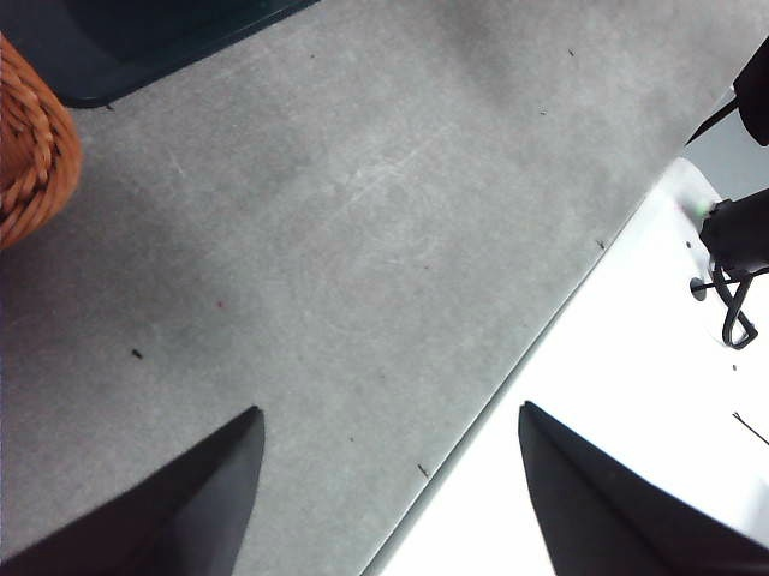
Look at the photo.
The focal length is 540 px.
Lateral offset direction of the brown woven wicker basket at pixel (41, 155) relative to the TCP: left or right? Left
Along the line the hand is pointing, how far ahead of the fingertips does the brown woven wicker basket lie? 94 mm
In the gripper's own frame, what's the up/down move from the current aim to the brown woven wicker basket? Up 47 mm
